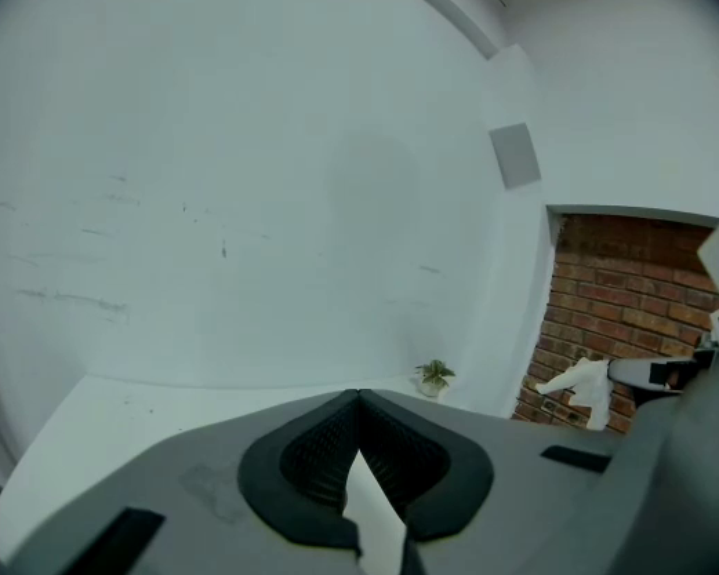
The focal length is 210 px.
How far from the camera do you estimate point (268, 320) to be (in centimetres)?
34.1

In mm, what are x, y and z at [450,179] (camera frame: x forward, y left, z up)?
(514, -251, 296)

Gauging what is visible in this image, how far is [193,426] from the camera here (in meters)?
0.212

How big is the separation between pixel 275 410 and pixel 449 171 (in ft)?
2.072

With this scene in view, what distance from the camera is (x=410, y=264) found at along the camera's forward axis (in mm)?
485

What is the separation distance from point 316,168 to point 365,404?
1.213 feet

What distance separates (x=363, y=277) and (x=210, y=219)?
0.967ft

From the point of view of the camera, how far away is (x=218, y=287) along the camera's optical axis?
290 millimetres

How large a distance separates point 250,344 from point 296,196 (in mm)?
267

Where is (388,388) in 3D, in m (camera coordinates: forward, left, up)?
(0.467, -0.070, -0.240)

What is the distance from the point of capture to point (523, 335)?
613mm

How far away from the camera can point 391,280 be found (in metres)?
0.464

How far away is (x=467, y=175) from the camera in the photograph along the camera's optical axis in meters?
0.550

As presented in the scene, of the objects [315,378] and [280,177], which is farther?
[315,378]

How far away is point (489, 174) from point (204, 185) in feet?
2.656

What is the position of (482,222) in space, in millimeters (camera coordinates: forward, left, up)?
(622, -406, 214)

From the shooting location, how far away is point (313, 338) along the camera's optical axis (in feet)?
1.281

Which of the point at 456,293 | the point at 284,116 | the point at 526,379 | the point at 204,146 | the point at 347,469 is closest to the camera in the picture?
the point at 347,469

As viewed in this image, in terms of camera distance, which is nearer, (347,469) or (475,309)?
(347,469)

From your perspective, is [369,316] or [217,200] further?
[369,316]

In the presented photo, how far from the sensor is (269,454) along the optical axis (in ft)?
0.167

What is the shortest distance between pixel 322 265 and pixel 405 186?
0.262m

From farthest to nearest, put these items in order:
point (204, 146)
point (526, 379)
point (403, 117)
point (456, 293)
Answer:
point (526, 379)
point (456, 293)
point (403, 117)
point (204, 146)
